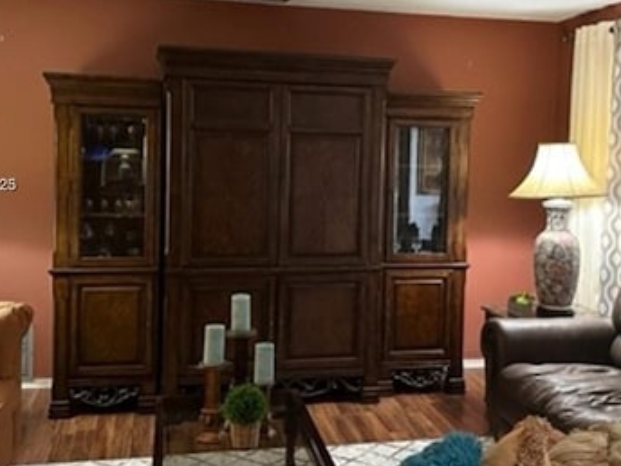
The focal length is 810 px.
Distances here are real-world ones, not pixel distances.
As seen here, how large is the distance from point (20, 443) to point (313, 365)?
158cm

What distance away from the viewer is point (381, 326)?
491cm

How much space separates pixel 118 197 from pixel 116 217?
0.11 metres

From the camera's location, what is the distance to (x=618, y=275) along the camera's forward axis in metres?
4.70

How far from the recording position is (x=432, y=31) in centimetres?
528

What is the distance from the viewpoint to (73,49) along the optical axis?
16.1 feet

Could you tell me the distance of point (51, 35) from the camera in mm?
4870

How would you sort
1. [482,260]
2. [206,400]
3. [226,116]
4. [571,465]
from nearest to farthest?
1. [571,465]
2. [206,400]
3. [226,116]
4. [482,260]

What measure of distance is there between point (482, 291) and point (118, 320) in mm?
2445

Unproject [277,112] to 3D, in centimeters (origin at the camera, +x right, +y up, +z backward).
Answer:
(-19, 68, -458)

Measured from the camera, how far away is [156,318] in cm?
464

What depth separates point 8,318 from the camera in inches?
141

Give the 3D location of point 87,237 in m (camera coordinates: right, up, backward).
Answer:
(-1.22, -0.02, -4.59)

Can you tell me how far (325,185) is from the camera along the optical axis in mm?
4695

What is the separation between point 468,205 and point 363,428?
1739 mm

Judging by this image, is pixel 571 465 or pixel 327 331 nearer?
pixel 571 465

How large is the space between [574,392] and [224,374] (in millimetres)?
1514

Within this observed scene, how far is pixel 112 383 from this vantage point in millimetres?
4640

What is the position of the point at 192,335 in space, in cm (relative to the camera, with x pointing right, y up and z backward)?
(-65, -56, -461)

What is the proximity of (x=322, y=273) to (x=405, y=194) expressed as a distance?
75cm

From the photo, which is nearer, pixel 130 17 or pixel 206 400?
pixel 206 400

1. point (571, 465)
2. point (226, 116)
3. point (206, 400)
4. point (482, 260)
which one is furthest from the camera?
point (482, 260)

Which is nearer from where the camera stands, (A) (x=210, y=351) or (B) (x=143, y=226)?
(A) (x=210, y=351)
